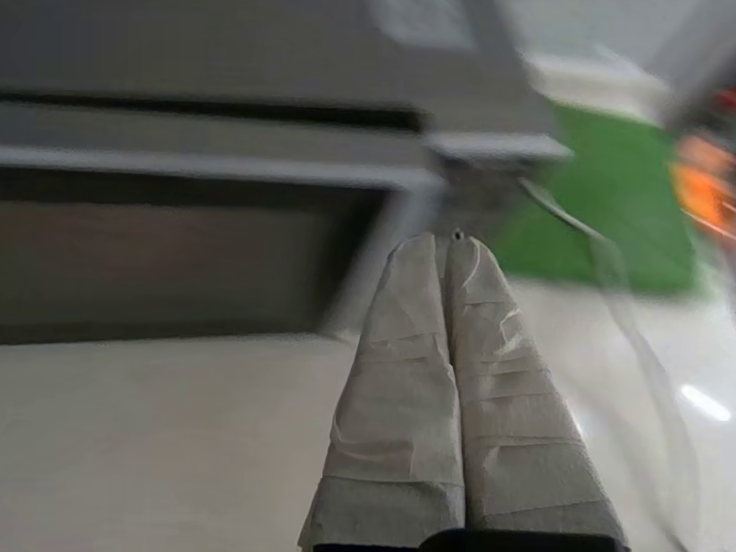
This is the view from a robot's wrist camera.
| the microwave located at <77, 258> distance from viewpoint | 39 cm |
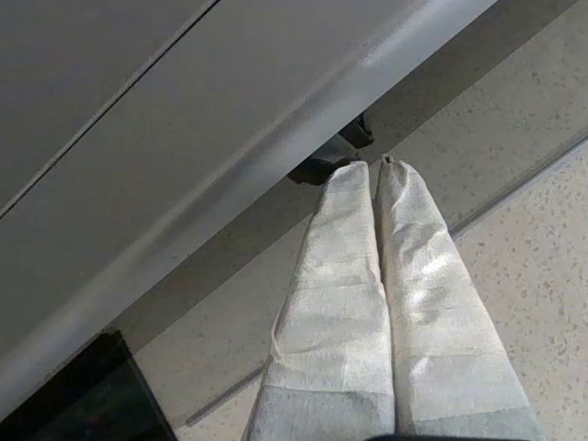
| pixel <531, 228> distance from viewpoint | 33 cm |
